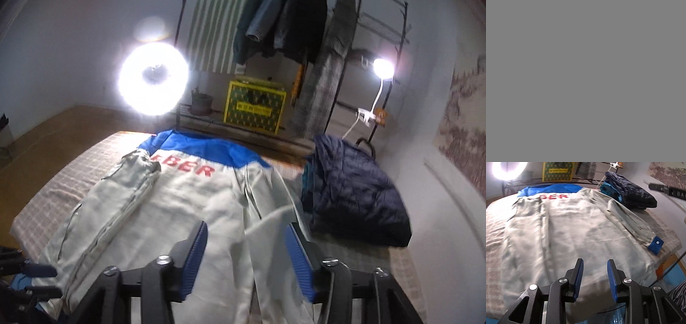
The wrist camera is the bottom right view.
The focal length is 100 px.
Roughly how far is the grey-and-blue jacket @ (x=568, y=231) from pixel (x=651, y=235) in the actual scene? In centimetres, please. It comes to 35.2 cm.
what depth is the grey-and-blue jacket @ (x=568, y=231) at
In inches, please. Roughly 12.2 in.
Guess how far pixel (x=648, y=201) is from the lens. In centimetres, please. Close to 47.4 cm.
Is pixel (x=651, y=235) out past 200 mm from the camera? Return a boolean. True
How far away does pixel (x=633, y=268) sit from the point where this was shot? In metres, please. Roughly 0.255 m.
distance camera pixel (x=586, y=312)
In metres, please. 0.180 m, roughly.
